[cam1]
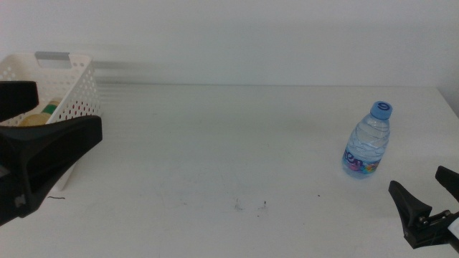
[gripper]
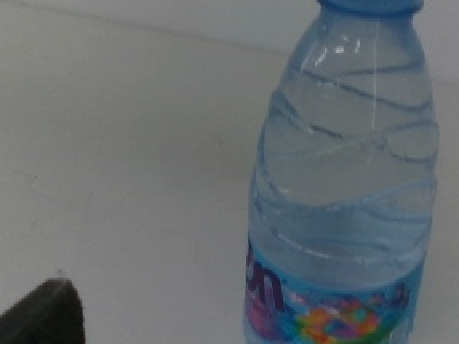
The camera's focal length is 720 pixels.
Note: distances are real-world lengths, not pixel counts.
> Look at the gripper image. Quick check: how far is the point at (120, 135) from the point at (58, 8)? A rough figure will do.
The segment joining the point at (120, 135) and the point at (58, 8) has a length of 8 inches.
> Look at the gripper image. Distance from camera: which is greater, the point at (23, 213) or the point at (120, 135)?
Of the point at (23, 213) and the point at (120, 135), the one sitting further away is the point at (120, 135).
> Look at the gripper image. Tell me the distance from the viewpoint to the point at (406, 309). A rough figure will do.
The z-distance from the camera to the point at (406, 309) is 10 inches.
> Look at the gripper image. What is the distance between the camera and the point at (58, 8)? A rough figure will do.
The depth of the point at (58, 8) is 23 inches.
